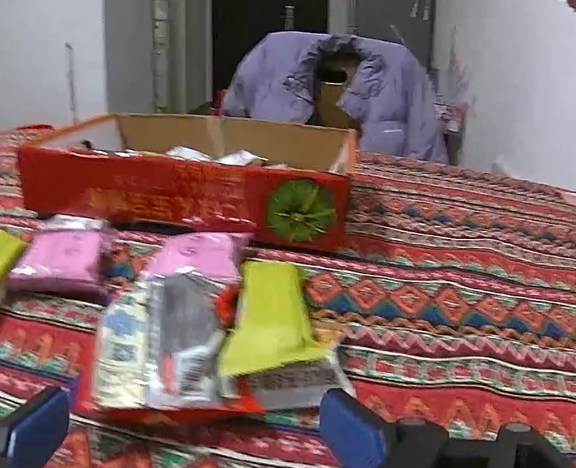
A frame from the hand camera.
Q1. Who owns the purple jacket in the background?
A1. I can't tell from the picture who owns the jacket.

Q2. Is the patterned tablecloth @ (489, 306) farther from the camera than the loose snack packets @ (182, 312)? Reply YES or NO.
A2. YES

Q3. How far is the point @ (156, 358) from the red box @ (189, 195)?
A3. The Euclidean distance from the point @ (156, 358) to the red box @ (189, 195) measures 0.202 metres.

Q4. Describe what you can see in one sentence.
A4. Several pink, green and silvery packets lie on a colourful patterned cloth in front of a red cardboard box, with a purple jacket behind it.

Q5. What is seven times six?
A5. Seven times six is forty-two.

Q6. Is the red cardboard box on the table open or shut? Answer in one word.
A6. Open

